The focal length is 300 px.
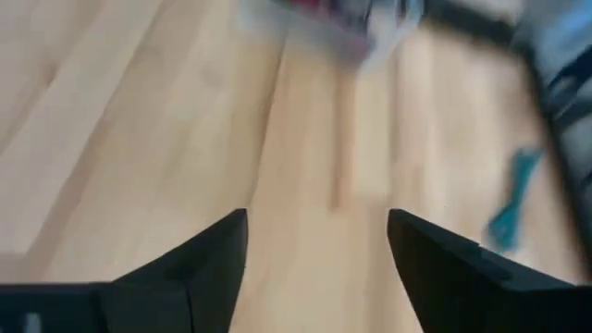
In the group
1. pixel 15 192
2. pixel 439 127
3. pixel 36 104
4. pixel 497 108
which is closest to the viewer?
pixel 15 192

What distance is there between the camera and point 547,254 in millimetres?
335

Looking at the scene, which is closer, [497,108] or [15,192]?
[15,192]

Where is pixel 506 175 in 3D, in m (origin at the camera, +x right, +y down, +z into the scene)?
(0.262, 0.007, 0.368)

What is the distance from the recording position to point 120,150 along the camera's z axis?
242 mm

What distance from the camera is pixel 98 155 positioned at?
23.6 centimetres

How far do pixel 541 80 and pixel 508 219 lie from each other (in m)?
0.267

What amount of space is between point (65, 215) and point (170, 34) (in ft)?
0.644

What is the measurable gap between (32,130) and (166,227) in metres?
0.127

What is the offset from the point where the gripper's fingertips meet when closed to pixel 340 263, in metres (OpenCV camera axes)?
(0.029, 0.063, 0.150)

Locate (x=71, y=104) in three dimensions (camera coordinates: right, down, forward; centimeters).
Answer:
(-18.4, -5.3, 24.5)

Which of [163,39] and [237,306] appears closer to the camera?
[237,306]

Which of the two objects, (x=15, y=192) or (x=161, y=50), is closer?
(x=15, y=192)

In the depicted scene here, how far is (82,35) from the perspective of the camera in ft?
0.897

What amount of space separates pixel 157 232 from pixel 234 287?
16.3 centimetres

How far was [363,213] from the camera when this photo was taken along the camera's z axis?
0.286m

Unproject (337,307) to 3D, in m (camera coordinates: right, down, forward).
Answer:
(0.035, 0.112, 0.243)

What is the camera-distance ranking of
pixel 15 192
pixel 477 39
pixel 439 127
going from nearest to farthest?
pixel 15 192 → pixel 439 127 → pixel 477 39

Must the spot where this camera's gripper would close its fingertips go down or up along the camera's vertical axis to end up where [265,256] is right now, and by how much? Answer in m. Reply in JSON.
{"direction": "down", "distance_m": 0.052}

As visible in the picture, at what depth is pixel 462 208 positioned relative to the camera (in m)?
0.326

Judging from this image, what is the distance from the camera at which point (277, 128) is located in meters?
0.296

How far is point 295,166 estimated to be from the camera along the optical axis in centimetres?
28.5

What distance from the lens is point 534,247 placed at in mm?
334

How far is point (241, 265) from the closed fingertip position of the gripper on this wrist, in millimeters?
33

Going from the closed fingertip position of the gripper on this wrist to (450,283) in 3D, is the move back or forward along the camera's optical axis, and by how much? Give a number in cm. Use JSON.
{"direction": "back", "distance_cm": 3.7}

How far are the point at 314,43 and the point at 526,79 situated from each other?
362mm

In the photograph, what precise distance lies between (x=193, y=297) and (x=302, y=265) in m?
0.197
